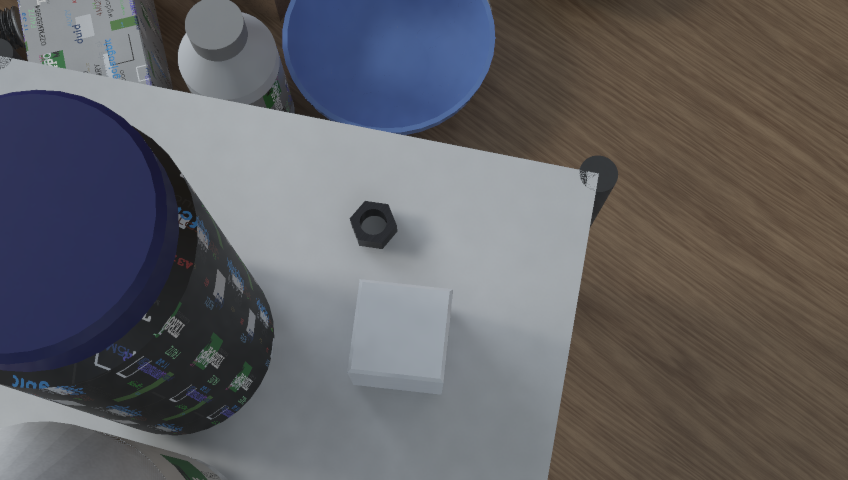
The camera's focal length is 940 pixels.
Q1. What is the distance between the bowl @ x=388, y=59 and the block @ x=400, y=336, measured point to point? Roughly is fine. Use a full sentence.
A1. The real-world distance between the bowl @ x=388, y=59 and the block @ x=400, y=336 is approximately 309mm.

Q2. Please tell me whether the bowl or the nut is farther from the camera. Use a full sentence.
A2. Of the bowl and the nut, the one sitting further away is the bowl.

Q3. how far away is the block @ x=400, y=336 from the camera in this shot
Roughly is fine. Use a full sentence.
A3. The range from the camera to the block @ x=400, y=336 is 326mm.

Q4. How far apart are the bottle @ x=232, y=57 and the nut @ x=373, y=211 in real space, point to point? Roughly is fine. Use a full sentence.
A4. A straight line from the bottle @ x=232, y=57 to the nut @ x=373, y=211 would be 170mm long.

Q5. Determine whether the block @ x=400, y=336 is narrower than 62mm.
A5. Yep.

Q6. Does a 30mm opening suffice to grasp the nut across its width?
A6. Yep.

